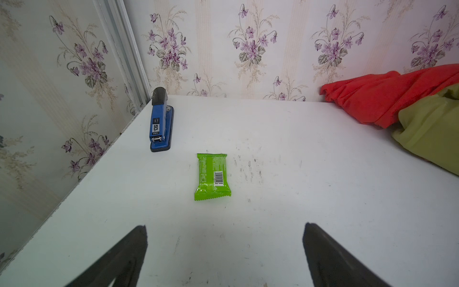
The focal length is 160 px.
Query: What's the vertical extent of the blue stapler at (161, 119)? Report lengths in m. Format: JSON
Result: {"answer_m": 0.057}
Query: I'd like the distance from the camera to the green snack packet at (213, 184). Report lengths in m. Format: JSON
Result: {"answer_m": 0.243}
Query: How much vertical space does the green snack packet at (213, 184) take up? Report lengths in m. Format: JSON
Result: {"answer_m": 0.016}
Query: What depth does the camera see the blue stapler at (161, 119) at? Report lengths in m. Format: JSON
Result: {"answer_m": 0.317}
